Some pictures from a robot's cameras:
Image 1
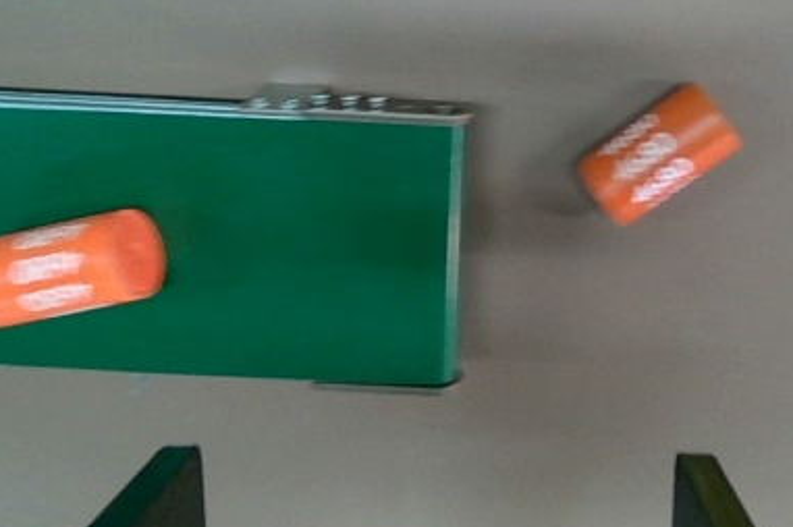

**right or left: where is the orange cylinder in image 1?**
left

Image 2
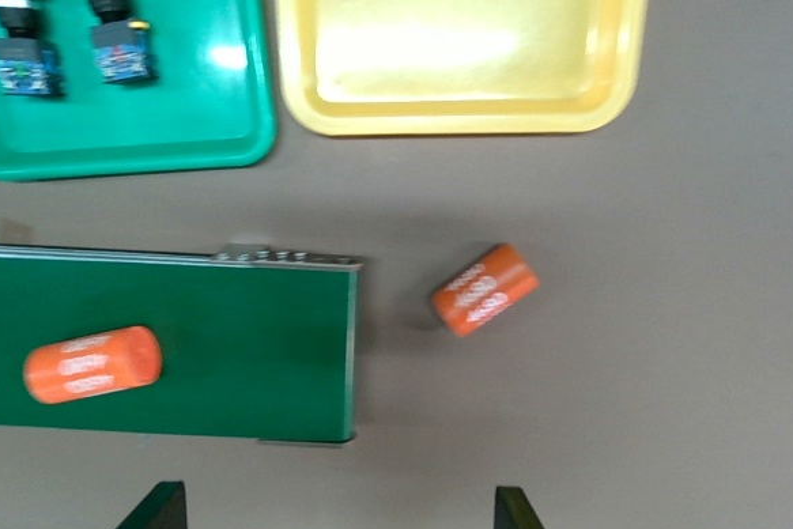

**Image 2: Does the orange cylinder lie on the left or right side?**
left

